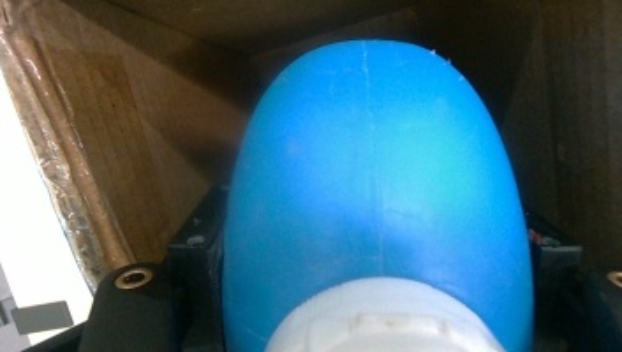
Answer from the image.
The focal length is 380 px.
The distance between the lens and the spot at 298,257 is 0.068 m.
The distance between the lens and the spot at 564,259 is 0.072 m.
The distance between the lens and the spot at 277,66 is 0.202 m.
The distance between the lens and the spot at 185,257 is 0.072 m.
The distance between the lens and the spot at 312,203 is 0.068 m.
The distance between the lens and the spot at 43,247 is 0.282 m.
